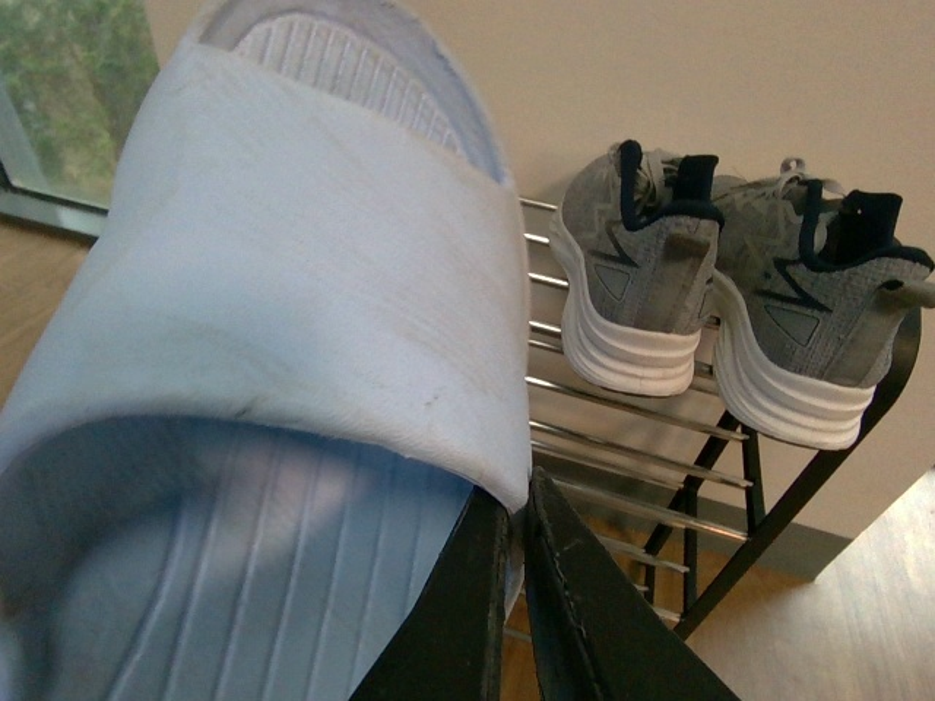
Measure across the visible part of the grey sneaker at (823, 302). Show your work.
True size ≈ 14.6 cm
Opposite edges: (823, 182), (825, 447)
Size in the image = √((825 − 823)² + (447 − 182)²) = 265 px
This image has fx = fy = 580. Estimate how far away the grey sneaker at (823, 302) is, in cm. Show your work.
Distance from the camera = focal length × true size / size in the image = 580 × 14.6 / 265 = 32.0 cm
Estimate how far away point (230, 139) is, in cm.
9.3
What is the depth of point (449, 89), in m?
0.146
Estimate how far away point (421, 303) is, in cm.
9.2
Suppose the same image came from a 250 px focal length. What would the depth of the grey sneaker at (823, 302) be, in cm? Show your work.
Distance from the camera = focal length × true size / size in the image = 250 × 14.6 / 265 = 13.8 cm
